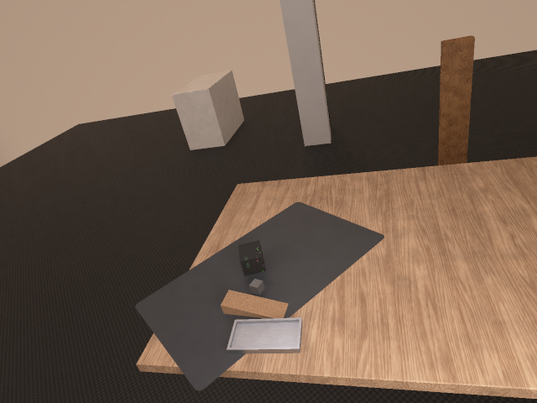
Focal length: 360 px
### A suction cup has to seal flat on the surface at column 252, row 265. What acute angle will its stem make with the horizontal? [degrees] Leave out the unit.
0

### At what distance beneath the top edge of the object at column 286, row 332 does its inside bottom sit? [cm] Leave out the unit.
0.8

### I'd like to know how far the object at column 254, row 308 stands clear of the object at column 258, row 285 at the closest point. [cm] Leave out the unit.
1.8

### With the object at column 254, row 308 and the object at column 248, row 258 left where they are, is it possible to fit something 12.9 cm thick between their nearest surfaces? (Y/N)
N.

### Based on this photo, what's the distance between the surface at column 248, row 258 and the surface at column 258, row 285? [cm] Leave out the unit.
8.8

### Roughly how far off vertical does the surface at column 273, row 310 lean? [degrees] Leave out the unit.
79

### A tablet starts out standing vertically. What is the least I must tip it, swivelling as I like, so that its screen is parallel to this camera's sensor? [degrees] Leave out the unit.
29

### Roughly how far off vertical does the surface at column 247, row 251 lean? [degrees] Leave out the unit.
90

